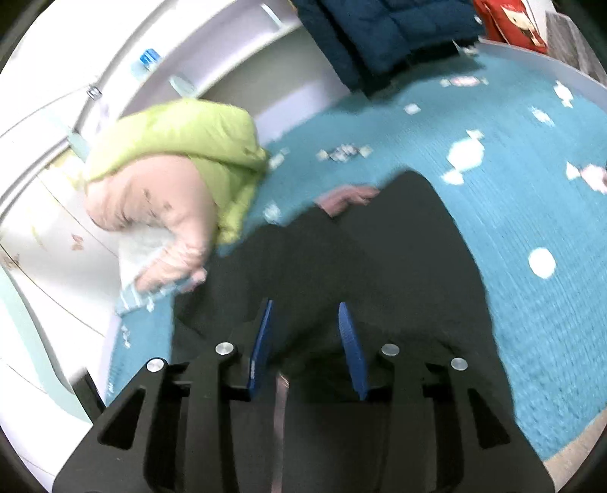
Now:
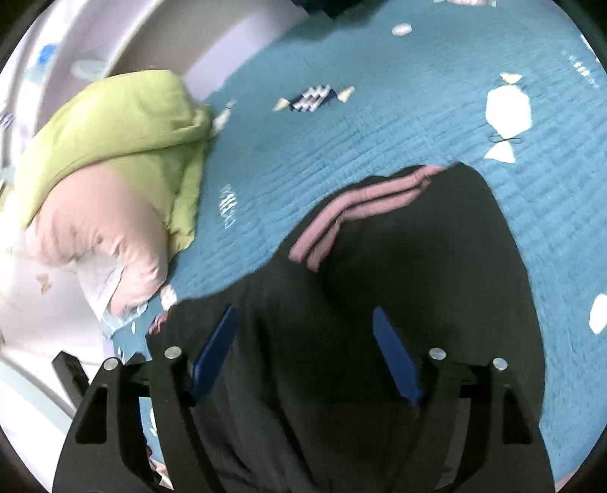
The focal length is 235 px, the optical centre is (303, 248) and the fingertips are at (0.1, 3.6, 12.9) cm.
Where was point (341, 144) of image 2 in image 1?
[356, 179]
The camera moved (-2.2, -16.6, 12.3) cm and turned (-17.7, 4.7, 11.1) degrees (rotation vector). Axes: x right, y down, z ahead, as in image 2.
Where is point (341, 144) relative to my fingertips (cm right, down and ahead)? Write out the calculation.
In image 1: (356, 179)
Lens distortion: small
Corrected for the turn = (356, 179) rotated by (17.7, -4.7, -11.1) degrees = (319, 82)
Parallax in y = 82 - 144 = -62 px
Pixels from centre = 82 - 248 = -166 px
Depth = (focal length * move down - pixels from centre * move ahead) / parallax = (235 * (-16.6) - (-166) * 12.3) / (-62) = (-3901 - (-2041.8)) / (-62) = -1859.2 / (-62) = 30.0 cm
Right of the camera ~ 5.3 cm
Down from the camera ~ -14.4 cm
From the fingertips = (right, down, depth) - fingertips = (5.3, -14.4, 30.0) - (0.1, 3.6, 12.9) = (5.2, -18.0, 17.1) cm
If I closed now, would that point be between the fingertips? no
